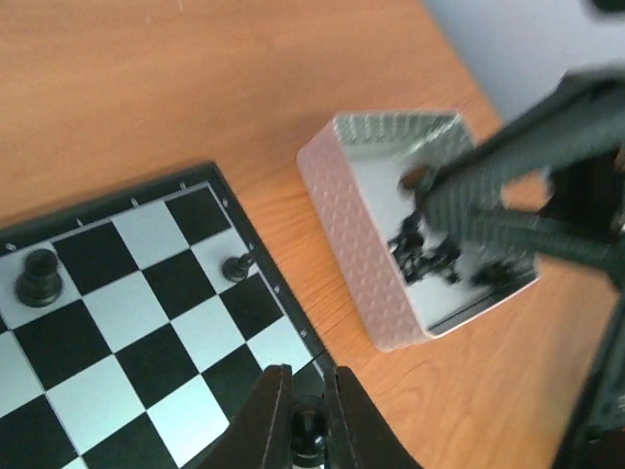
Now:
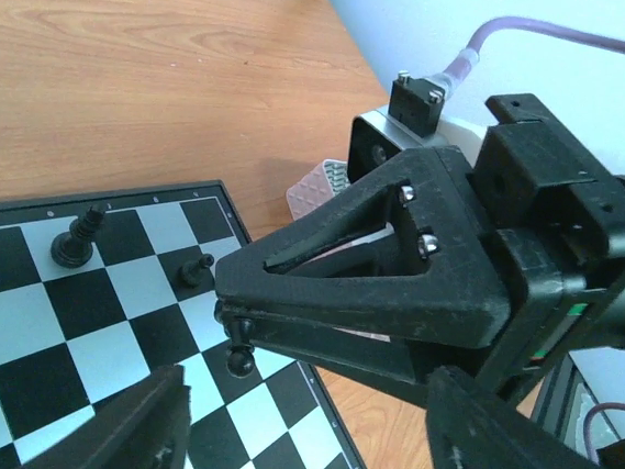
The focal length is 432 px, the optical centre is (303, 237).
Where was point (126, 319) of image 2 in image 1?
[111, 352]
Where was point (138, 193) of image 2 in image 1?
[113, 200]
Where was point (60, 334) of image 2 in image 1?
[37, 385]
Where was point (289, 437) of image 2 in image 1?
hidden
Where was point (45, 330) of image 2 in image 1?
[20, 383]
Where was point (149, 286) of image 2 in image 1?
[135, 308]
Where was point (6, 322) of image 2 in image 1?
out of view
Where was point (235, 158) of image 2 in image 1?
[232, 125]
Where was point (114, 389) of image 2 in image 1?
[105, 434]
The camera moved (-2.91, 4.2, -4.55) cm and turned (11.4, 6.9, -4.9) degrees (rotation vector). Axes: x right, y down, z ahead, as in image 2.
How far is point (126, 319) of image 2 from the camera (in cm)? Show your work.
Same point in image 1: (111, 352)
Lens distortion: small
With the camera's turn undone = (111, 352) rotated by (-11.4, -6.9, 4.9) degrees = (12, 440)
Parallax in y = 440 - 319 = 121 px
Pixels from centre = 440 - 237 = 203 px
Depth = (focal length * move down - pixels from centre * move ahead) / parallax = (432 * 4.2 - 203 * (-4.55)) / 121 = (1814.4 - (-923.65)) / 121 = 2738.05 / 121 = 22.6 cm
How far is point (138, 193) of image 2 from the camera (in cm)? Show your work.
Same point in image 1: (113, 200)
Lens distortion: small
With the camera's turn undone = (113, 200) rotated by (-11.4, -6.9, 4.9) degrees = (48, 267)
Parallax in x = 48 - 138 = -90 px
Pixels from centre = 48 - 303 = -255 px
Depth = (focal length * move right - pixels from centre * move ahead) / parallax = (432 * (-2.91) - (-255) * (-4.55)) / (-90) = (-1257.12 - 1160.25) / (-90) = -2417.37 / (-90) = 26.9 cm
